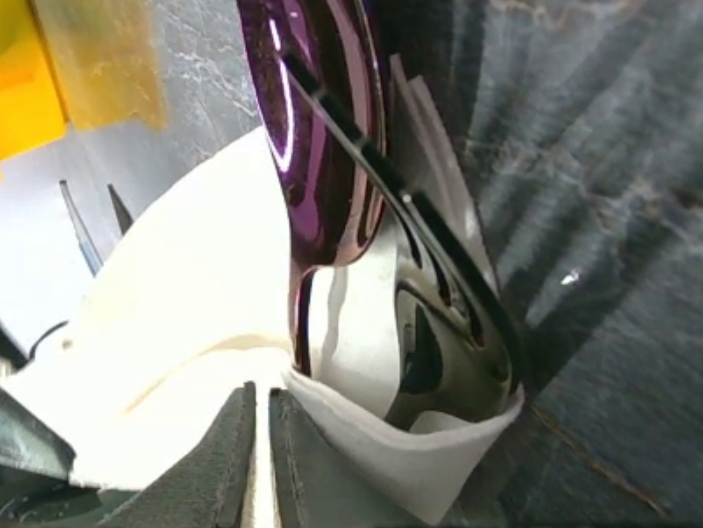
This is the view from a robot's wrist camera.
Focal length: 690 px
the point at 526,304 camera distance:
7.9 cm
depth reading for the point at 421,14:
7.7 cm
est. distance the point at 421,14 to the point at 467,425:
5.0 cm
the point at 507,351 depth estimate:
7.9 cm
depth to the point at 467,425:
9.0 cm
